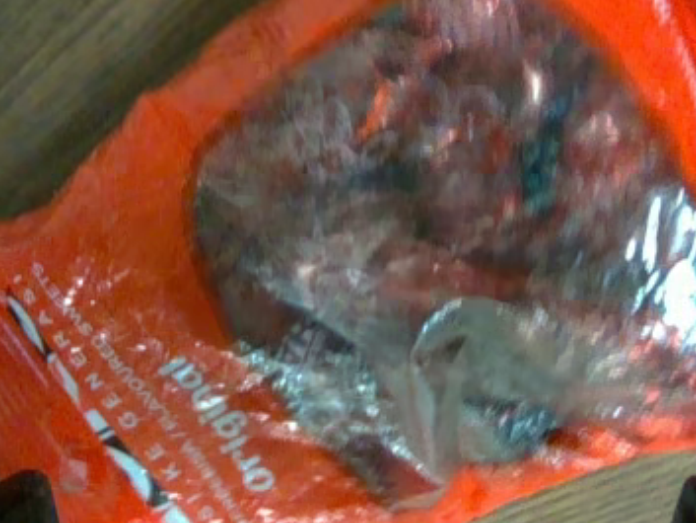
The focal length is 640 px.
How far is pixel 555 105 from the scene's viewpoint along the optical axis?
0.095 meters

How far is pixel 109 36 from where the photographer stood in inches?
5.05

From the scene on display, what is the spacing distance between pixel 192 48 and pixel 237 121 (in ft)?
0.097

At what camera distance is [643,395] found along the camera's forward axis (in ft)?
0.342

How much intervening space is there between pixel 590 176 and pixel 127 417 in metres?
0.094

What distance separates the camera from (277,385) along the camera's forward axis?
11.5 cm

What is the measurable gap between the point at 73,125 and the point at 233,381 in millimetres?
66

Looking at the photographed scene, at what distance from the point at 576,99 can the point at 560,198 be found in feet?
0.048

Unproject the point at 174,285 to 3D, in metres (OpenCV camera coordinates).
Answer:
(-0.031, 0.004, 0.114)

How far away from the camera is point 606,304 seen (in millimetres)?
100

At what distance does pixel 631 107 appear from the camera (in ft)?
0.309

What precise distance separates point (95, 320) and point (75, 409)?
0.020 m

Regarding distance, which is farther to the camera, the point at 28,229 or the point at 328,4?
the point at 28,229

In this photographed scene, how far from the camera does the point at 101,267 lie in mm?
117

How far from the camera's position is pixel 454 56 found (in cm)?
9.5

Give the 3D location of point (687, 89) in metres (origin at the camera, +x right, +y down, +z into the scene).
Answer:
(0.051, -0.026, 0.094)

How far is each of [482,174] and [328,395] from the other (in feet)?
0.152

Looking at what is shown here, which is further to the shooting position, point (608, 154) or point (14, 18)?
point (14, 18)

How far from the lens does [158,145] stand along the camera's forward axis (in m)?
0.111

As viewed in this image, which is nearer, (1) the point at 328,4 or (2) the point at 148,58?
(1) the point at 328,4

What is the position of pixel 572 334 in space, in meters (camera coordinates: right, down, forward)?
(0.036, 0.012, 0.101)
